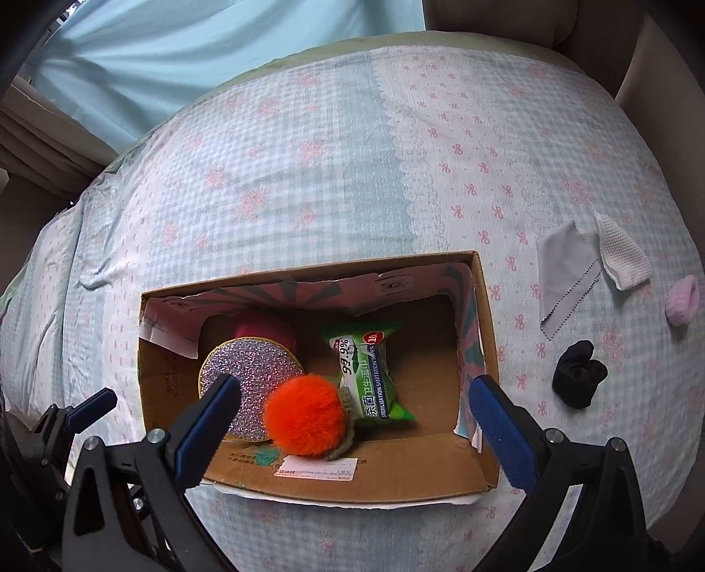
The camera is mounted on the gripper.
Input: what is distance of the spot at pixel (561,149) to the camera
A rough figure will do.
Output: About 0.24 meters.
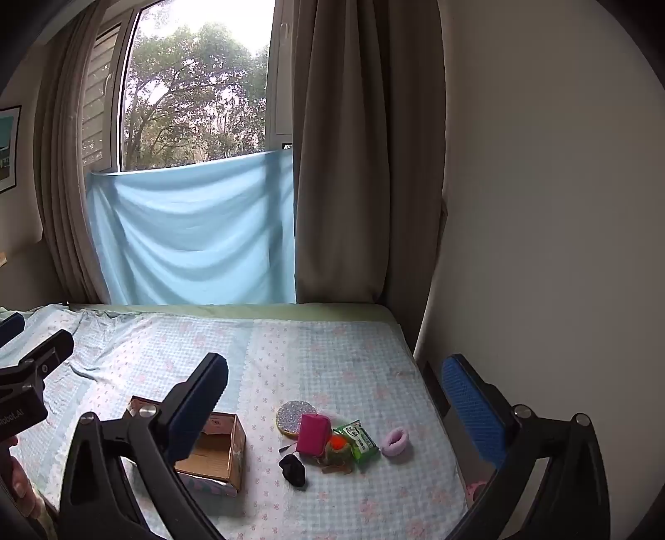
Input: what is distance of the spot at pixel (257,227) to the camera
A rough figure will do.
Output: About 1.10 meters.
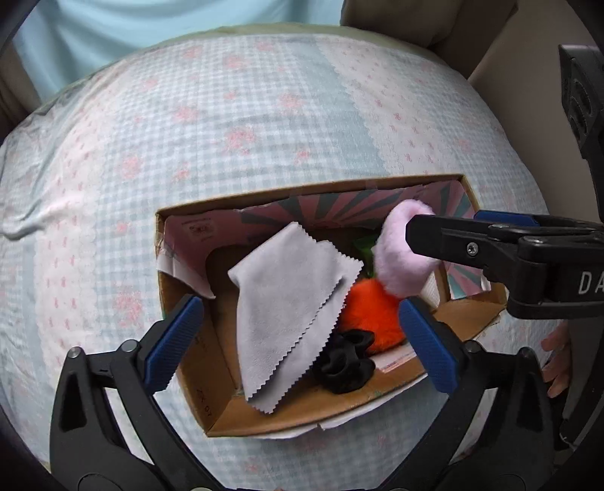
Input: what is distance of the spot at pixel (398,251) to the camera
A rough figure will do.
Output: About 0.16 meters.
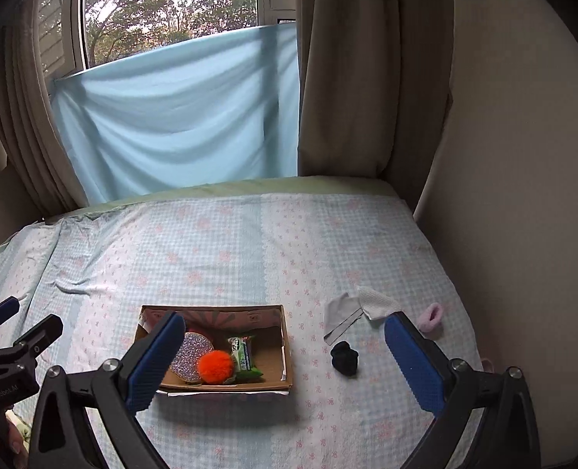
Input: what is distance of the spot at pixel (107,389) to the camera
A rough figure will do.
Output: About 0.05 meters.
